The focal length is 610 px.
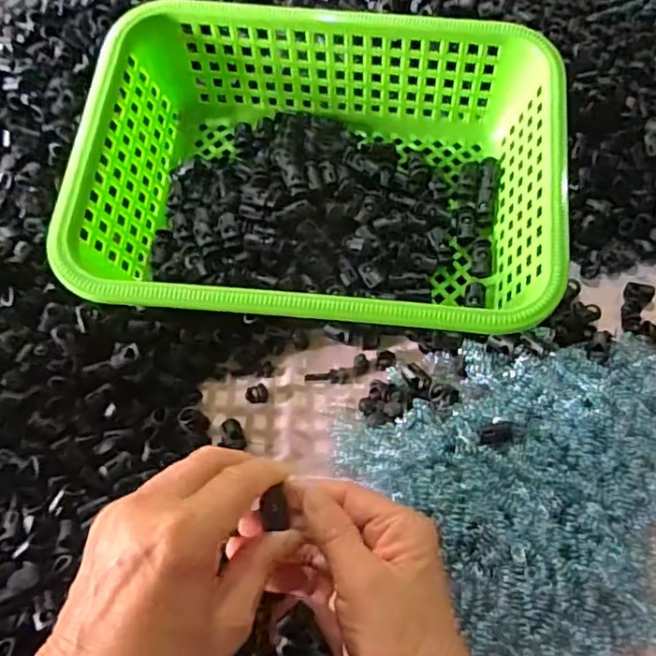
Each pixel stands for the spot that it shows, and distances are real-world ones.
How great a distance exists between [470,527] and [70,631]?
0.20 m

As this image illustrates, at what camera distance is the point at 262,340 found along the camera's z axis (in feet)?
1.43

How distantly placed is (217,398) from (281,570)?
131 millimetres

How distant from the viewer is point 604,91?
45.0cm

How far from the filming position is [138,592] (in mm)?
244

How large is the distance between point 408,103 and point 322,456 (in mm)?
270

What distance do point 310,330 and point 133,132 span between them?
180mm

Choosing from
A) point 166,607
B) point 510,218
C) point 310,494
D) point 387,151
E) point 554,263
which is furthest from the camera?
point 387,151

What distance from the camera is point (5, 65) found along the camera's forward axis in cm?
47.8

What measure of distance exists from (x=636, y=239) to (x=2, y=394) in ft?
1.46

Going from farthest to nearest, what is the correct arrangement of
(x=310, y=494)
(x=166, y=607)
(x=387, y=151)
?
(x=387, y=151)
(x=310, y=494)
(x=166, y=607)

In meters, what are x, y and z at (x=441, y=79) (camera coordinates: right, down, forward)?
(0.083, -0.177, 0.439)

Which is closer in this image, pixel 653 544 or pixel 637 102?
pixel 653 544

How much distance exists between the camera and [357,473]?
37.3cm

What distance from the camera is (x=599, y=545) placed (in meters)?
0.32

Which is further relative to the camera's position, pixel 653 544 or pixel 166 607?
pixel 653 544

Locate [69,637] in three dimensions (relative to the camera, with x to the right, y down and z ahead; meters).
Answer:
(-0.101, 0.123, 0.246)

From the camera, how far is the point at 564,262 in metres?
0.34

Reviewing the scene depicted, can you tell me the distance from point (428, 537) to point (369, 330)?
16.4 cm

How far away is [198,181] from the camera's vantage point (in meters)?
0.46

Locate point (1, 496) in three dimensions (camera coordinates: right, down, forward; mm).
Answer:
(-181, 95, 356)

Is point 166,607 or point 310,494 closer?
point 166,607

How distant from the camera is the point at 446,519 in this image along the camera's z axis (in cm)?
34.0
